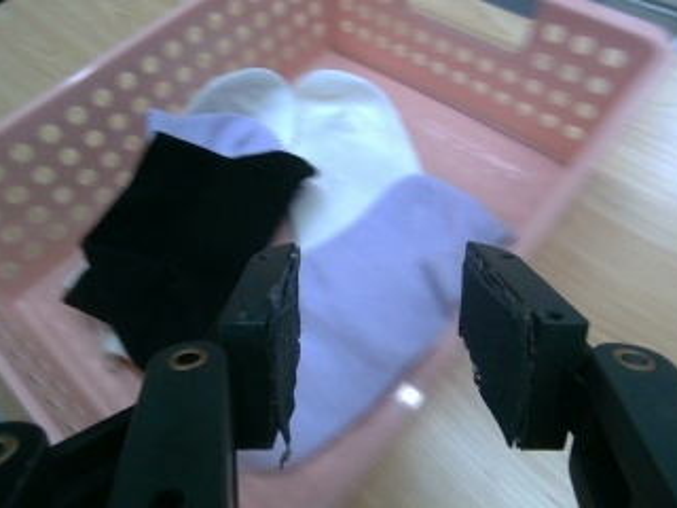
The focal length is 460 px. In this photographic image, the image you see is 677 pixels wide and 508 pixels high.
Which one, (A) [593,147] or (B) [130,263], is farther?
(B) [130,263]

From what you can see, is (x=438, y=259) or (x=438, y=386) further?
(x=438, y=259)

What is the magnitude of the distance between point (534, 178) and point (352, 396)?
16.1 cm

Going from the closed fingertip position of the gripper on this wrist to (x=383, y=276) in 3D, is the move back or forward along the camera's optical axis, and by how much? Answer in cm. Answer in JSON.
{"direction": "forward", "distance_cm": 12.0}

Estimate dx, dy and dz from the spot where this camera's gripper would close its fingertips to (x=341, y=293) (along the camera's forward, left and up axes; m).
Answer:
(0.117, 0.008, -0.013)

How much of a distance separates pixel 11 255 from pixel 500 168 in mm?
267

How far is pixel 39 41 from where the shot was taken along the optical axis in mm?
367

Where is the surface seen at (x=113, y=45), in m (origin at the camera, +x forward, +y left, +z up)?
(0.358, 0.176, 0.163)

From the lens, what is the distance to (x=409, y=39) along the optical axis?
28.5 cm

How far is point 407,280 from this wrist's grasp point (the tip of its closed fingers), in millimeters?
122

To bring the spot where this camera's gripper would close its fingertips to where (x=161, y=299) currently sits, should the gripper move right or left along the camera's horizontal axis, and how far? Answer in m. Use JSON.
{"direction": "left", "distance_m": 0.088}

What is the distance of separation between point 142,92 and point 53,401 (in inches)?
6.08

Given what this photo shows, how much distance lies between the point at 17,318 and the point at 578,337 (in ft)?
0.87

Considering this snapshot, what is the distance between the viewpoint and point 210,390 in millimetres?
61

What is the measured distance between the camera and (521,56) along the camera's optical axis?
0.797 ft

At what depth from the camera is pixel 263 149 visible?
0.27m

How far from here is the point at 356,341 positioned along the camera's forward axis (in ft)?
0.72

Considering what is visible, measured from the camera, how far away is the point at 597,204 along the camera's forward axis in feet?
0.83

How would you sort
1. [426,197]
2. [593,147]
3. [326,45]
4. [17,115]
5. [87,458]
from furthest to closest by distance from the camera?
1. [326,45]
2. [426,197]
3. [17,115]
4. [593,147]
5. [87,458]

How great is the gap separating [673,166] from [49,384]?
34.4cm

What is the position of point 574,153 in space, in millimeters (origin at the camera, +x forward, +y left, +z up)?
(257, -133, 57)

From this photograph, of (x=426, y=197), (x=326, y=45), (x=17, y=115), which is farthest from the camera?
(x=326, y=45)

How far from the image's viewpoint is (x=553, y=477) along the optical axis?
0.624 feet

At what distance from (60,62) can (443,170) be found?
30.3 cm

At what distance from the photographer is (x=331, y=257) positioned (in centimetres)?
24.0

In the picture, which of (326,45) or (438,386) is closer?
(438,386)

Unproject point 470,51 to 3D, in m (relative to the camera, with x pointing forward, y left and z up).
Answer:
(0.262, -0.076, 0.116)
